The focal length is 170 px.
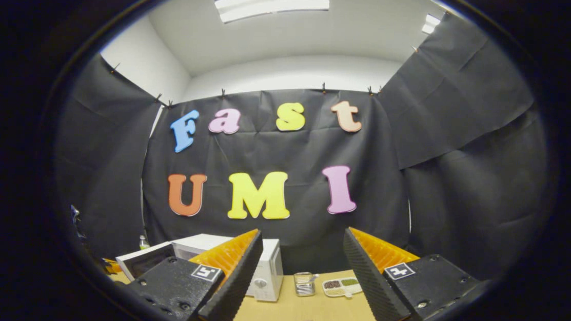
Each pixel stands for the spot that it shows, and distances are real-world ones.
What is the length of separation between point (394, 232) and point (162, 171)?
1667 mm

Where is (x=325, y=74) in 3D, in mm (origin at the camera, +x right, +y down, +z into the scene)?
(425, -1094, 1577)

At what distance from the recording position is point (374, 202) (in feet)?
2.887

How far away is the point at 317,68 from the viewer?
64.19 inches

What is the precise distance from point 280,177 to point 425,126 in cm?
93.8

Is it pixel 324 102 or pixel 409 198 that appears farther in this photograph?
pixel 324 102

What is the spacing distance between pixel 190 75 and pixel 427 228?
3340mm

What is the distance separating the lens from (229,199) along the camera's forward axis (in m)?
0.920

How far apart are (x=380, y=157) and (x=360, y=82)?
1130 millimetres

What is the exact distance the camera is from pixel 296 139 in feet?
3.406

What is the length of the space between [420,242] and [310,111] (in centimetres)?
125.6

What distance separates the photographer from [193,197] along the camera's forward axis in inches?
36.25

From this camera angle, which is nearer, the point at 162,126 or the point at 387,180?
the point at 387,180

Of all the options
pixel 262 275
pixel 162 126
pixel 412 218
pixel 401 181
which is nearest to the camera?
pixel 262 275

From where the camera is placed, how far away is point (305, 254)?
2.606ft

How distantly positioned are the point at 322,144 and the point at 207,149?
767 mm

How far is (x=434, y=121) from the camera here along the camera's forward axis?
598 millimetres

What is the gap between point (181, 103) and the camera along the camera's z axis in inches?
45.97

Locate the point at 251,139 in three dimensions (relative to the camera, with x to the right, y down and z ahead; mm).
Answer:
(-226, -159, 1064)

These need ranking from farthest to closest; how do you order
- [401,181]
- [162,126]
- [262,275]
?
[162,126] → [401,181] → [262,275]

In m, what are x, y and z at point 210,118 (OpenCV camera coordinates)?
(-0.569, -0.362, 1.117)

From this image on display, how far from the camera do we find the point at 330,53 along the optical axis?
70.54 inches

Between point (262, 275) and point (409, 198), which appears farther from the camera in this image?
point (409, 198)
